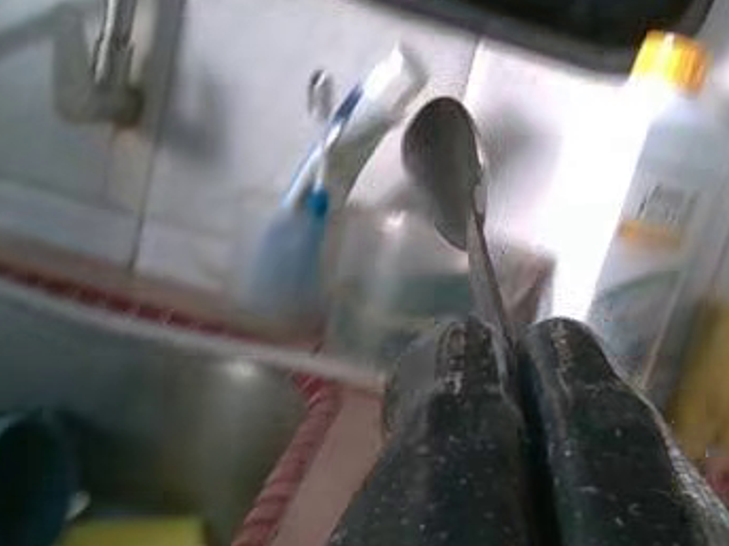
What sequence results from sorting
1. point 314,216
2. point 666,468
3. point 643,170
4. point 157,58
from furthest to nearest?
1. point 157,58
2. point 314,216
3. point 643,170
4. point 666,468

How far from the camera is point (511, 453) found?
68 millimetres

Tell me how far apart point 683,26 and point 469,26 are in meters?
0.129

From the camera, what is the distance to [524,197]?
22.07 inches

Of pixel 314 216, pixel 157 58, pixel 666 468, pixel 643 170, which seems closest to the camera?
pixel 666 468

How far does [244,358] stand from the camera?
505mm

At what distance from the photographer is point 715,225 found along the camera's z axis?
54.2cm

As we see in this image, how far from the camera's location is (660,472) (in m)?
0.065

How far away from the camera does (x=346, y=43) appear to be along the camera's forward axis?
56.0 centimetres

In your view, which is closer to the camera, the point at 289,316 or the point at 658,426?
the point at 658,426

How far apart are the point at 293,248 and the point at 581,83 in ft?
0.694

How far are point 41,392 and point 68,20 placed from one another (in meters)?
0.221

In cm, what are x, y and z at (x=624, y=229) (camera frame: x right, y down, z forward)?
(14.1, -2.4, 45.4)

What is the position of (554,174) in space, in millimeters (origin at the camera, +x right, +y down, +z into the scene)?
(125, -65, 555)

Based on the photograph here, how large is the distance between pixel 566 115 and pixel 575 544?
516 millimetres

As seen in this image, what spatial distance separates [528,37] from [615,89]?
0.223 ft

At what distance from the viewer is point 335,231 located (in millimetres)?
505

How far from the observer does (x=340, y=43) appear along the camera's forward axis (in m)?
0.561

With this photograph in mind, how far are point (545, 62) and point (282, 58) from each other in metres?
0.170

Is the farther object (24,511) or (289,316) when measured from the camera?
(289,316)

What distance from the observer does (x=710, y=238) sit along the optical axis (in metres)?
0.544

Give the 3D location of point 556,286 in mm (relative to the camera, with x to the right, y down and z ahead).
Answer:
(110, 8, 481)

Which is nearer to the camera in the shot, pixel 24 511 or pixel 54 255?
pixel 24 511
